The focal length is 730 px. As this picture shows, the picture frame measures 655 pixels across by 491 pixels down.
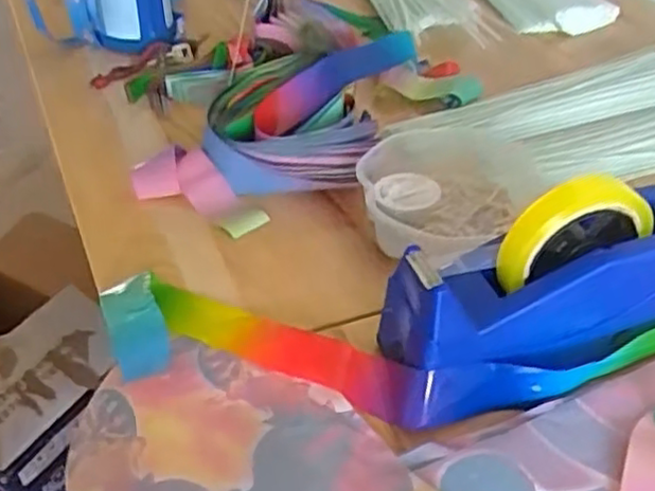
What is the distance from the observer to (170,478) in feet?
1.407

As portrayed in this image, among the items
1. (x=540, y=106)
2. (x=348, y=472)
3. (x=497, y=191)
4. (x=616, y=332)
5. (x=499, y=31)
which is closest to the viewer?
(x=348, y=472)

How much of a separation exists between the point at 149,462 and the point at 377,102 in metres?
0.505

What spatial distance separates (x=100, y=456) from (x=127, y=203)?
0.260m

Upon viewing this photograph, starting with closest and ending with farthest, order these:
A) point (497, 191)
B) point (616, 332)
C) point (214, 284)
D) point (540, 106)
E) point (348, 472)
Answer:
point (348, 472) → point (616, 332) → point (214, 284) → point (497, 191) → point (540, 106)

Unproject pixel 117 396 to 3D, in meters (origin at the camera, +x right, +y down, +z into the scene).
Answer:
(-0.144, 0.103, 0.489)

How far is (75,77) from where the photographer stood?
0.821m

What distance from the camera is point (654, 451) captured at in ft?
1.454

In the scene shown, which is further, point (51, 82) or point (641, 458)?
point (51, 82)

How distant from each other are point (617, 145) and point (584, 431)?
1.215ft

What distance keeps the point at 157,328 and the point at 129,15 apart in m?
0.560

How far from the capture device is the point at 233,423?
0.463 meters

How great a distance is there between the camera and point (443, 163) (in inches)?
26.75

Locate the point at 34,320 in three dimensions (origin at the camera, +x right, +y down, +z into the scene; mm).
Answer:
(-350, 89, 854)

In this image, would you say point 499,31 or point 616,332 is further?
point 499,31

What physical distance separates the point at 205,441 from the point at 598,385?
257 mm

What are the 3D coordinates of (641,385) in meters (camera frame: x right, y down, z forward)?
(0.204, 0.092, 0.483)

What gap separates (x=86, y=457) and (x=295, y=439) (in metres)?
0.142

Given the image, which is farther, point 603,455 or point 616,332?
point 616,332

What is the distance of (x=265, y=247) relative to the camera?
2.061ft

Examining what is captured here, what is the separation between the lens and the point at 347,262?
0.609 metres

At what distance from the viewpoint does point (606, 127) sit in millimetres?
754

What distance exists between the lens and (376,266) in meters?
0.605
